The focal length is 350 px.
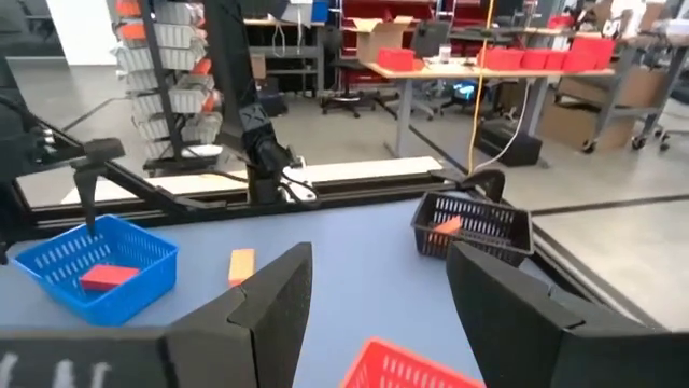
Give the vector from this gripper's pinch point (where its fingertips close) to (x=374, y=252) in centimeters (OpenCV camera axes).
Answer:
(3.0, 6.2, 38.8)

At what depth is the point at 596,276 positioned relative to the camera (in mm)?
1651

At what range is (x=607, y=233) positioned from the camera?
1.97m

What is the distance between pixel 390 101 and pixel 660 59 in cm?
240.0

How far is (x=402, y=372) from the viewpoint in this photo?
0.973 ft

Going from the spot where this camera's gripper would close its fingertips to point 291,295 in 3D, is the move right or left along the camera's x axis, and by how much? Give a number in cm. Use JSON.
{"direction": "left", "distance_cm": 2.3}

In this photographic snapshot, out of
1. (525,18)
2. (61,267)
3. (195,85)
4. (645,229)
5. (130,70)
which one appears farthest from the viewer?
(525,18)

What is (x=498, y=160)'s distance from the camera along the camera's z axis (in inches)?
110.65

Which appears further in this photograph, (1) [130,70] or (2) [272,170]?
(1) [130,70]

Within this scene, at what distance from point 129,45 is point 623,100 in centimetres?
376.0

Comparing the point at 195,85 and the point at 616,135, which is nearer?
the point at 195,85

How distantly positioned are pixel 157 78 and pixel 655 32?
12.048 feet

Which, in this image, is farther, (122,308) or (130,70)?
(130,70)

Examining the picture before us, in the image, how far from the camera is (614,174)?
104.99 inches

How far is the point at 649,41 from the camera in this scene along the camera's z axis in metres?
2.58

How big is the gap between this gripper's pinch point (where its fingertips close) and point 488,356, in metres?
0.04

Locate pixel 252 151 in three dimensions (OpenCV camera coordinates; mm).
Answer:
(-141, -68, 529)

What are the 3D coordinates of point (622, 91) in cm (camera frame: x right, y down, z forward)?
(226.6, -85.6, 281.4)

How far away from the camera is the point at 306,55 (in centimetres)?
379.4

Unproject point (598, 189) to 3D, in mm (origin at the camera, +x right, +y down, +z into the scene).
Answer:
(1794, -48, 2448)

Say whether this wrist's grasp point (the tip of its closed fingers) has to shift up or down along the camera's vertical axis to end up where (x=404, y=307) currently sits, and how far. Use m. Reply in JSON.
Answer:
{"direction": "down", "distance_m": 0.112}

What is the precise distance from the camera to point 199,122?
9.185 feet

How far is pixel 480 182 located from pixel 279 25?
3.59m

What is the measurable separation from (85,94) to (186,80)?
2287 mm

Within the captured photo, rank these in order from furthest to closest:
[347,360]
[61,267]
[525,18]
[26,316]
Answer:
[525,18]
[61,267]
[26,316]
[347,360]

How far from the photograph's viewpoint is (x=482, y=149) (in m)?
3.05

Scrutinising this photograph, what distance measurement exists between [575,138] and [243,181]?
3400 millimetres
